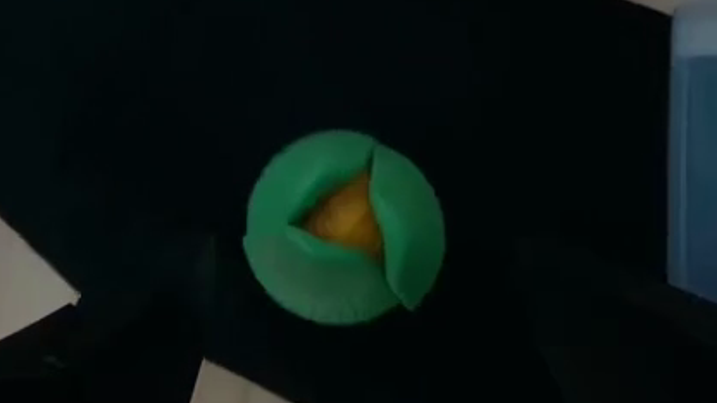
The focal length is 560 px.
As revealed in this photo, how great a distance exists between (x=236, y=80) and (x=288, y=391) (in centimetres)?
10.8

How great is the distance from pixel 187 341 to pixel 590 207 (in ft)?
0.45

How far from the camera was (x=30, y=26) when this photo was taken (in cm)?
20.4

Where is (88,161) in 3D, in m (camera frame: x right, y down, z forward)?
(-0.098, -0.015, 0.196)

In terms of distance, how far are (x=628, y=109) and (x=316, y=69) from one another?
0.10 metres

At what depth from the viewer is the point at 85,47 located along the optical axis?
20.2 centimetres

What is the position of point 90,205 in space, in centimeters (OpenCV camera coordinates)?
(-9.6, 0.2, 19.4)

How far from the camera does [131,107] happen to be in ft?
0.65

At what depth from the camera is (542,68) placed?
0.617ft

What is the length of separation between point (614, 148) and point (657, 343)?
0.402 feet

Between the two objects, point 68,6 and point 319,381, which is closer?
point 319,381

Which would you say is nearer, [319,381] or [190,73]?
[319,381]

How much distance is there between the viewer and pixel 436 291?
180 mm

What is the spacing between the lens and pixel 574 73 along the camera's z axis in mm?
187

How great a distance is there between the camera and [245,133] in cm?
19.4

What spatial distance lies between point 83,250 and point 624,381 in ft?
0.57

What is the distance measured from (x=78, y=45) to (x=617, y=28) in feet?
0.64

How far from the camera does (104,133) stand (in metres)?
0.20

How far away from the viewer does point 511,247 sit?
0.18 m

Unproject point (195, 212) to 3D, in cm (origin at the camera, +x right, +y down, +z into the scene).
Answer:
(-5.7, 0.4, 19.1)
